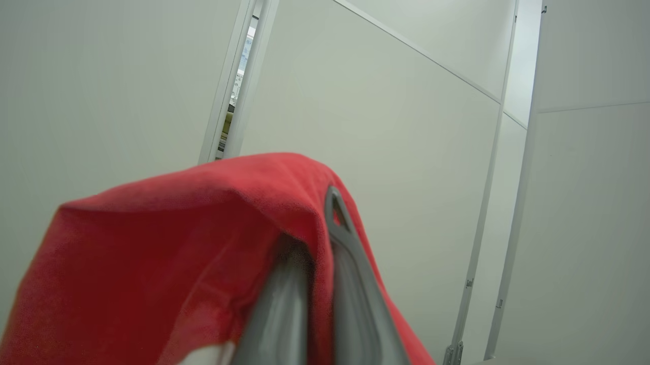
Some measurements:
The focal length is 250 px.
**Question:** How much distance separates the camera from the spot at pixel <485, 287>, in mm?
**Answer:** approximately 986mm

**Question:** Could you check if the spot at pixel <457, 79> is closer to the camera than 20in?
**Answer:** no

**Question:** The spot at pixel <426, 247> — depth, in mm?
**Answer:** approximately 860mm

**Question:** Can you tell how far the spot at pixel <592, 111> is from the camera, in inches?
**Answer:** approximately 30in

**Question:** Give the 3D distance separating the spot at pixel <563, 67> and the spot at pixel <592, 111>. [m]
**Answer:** approximately 0.20m

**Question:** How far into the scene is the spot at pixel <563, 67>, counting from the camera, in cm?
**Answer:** approximately 84cm

